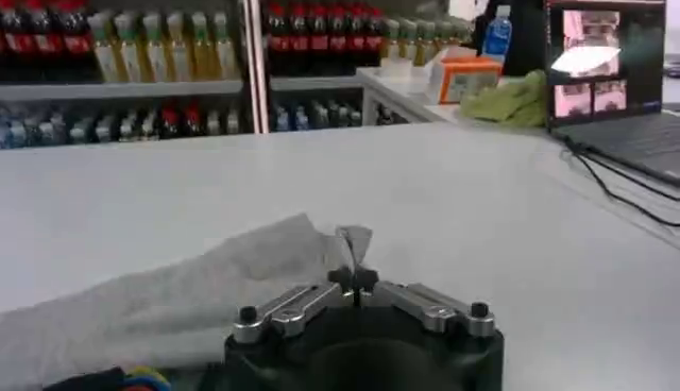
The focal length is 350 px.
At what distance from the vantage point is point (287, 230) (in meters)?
0.318

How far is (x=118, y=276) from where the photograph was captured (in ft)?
0.941

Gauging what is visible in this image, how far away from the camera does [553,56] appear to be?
24.71 inches

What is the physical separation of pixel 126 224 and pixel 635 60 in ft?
3.088

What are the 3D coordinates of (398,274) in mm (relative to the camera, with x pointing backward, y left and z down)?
(-305, -47, 63)

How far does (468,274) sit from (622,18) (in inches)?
27.99

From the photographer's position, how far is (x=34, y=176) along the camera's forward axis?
42.9 cm

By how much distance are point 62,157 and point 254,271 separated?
39.0cm

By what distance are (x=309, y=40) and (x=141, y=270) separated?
115.0cm

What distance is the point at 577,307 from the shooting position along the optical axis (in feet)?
0.915

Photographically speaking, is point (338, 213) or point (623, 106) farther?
point (623, 106)

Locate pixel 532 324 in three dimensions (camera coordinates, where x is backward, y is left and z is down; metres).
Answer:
(-0.263, -0.142, 0.092)

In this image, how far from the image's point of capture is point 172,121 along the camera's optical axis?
4.061 ft

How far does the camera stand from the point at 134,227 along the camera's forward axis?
34.6 centimetres

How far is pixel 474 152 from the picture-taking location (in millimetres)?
562

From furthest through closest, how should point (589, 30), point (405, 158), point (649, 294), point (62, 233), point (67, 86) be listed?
point (67, 86), point (589, 30), point (405, 158), point (62, 233), point (649, 294)

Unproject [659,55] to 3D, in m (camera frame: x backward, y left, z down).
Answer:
(-0.734, -0.663, -0.307)

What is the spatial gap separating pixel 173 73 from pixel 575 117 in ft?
3.814

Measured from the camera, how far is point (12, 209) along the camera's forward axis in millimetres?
365

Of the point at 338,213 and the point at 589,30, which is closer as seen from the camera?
the point at 338,213

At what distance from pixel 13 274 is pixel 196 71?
3.500 ft

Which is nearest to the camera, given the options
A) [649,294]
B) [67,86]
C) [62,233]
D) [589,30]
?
[649,294]

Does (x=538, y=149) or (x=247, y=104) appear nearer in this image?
(x=538, y=149)
